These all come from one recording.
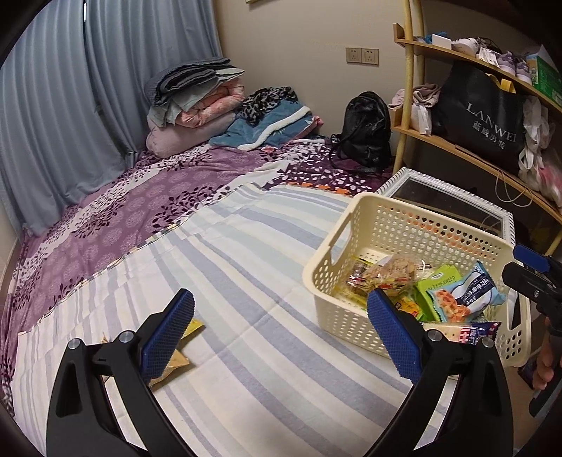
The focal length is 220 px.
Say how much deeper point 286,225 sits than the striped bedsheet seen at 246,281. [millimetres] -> 101 millimeters
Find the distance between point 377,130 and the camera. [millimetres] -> 690 millimeters
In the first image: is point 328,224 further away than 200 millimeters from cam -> yes
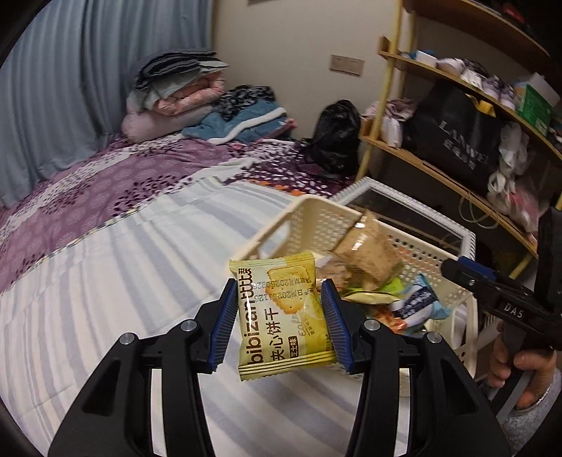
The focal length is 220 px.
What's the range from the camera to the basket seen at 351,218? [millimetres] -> 302 millimeters
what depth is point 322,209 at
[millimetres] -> 322 millimeters
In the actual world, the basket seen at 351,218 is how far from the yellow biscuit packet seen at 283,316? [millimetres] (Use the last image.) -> 229 millimeters
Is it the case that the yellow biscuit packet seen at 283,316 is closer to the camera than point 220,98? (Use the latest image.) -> yes
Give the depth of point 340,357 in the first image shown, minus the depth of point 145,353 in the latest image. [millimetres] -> 165 millimeters
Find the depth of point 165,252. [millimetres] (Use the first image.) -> 456 millimeters
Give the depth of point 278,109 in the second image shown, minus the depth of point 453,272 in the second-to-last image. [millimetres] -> 879 millimeters
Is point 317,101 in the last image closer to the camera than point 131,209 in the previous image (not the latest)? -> no
